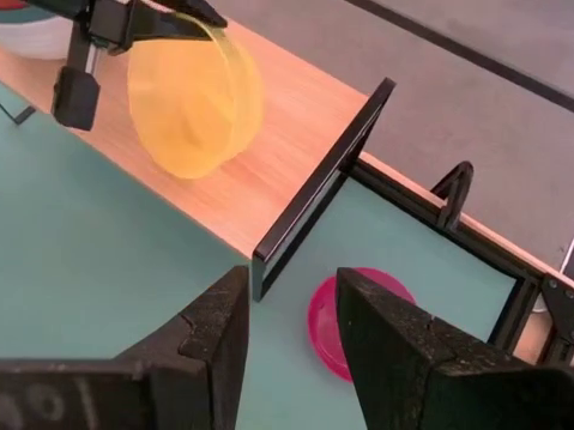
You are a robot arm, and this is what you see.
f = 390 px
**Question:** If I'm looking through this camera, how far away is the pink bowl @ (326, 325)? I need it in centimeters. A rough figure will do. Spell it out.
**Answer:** forty-four centimetres

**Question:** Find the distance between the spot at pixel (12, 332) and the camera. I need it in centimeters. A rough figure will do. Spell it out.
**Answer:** forty centimetres

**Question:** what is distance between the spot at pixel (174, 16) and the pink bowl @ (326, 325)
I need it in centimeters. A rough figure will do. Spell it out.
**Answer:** thirty-four centimetres

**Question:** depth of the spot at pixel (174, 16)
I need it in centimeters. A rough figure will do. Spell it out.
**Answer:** twenty-six centimetres

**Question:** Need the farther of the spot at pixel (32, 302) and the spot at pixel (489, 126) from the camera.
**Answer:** the spot at pixel (489, 126)

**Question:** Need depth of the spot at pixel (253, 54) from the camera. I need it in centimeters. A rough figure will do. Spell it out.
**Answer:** thirty-nine centimetres

